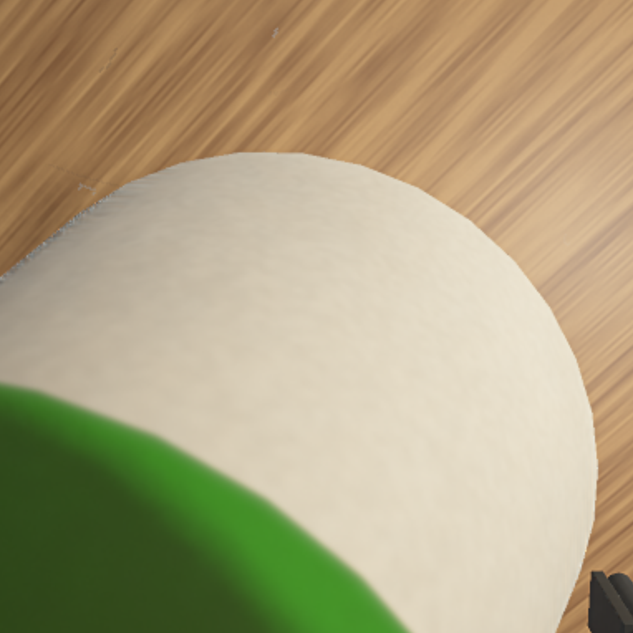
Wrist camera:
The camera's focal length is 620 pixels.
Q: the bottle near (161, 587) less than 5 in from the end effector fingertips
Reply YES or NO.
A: YES
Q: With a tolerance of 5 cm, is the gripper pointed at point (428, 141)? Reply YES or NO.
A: NO
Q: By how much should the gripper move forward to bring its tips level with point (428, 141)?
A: Approx. 5.9 cm.
